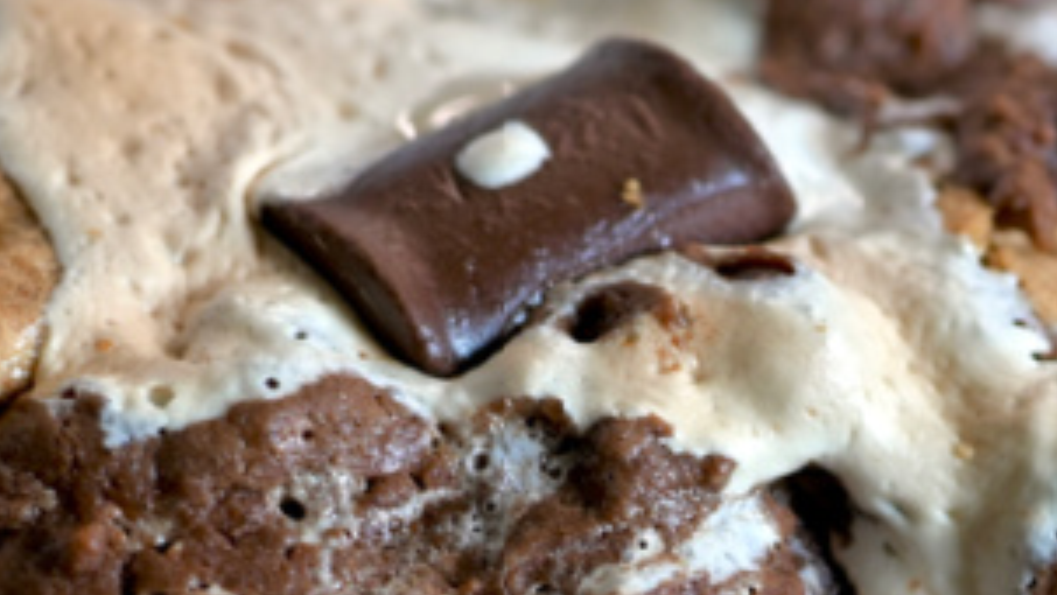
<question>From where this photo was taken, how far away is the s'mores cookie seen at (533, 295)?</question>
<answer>20.0 centimeters</answer>
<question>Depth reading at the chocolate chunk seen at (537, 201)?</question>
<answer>20.1 centimeters</answer>
